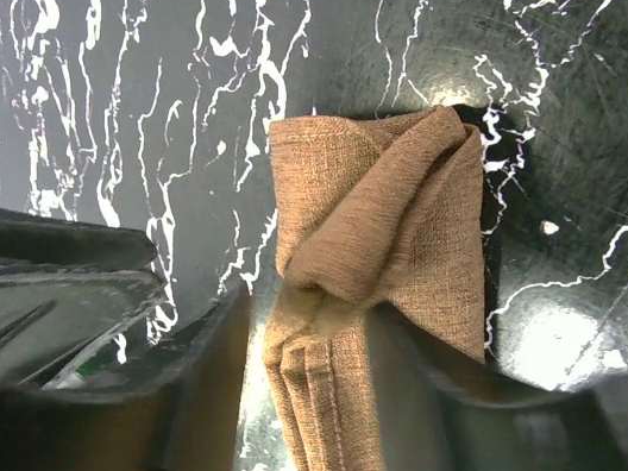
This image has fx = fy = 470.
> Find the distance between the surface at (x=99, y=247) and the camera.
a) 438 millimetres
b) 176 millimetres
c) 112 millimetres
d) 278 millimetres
b) 176 millimetres
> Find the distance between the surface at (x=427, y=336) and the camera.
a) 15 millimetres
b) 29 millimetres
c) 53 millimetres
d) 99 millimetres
d) 99 millimetres
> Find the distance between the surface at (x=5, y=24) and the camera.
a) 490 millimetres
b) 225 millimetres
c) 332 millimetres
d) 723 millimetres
c) 332 millimetres
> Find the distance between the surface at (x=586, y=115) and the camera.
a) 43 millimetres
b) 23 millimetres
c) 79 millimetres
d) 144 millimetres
d) 144 millimetres
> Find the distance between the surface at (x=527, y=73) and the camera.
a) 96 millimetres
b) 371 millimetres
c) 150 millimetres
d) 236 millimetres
c) 150 millimetres
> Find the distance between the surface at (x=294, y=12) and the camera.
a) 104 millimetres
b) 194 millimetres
b) 194 millimetres
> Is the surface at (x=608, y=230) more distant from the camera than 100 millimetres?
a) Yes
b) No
a) Yes
